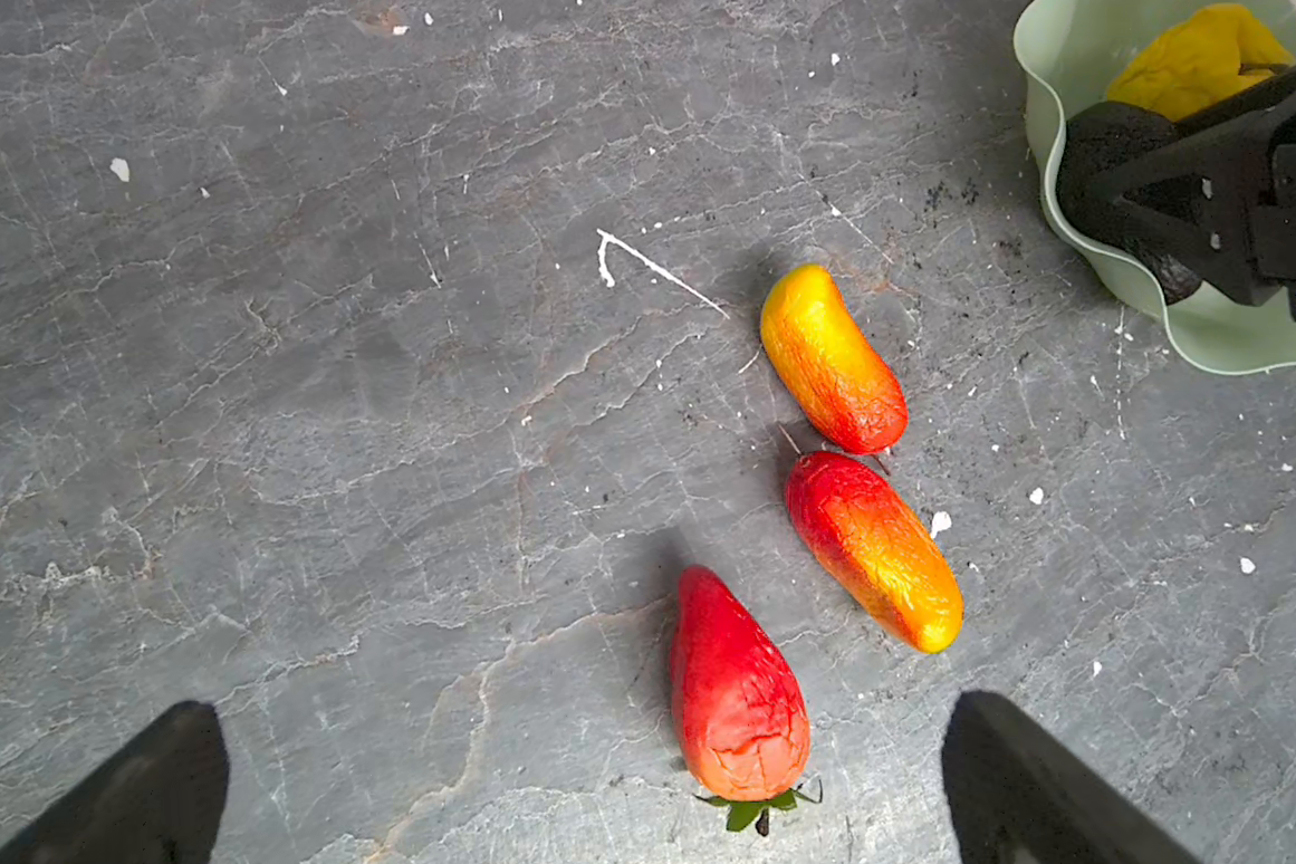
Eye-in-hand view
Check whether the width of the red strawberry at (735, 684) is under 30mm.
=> no
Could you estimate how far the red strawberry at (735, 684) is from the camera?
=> about 260mm
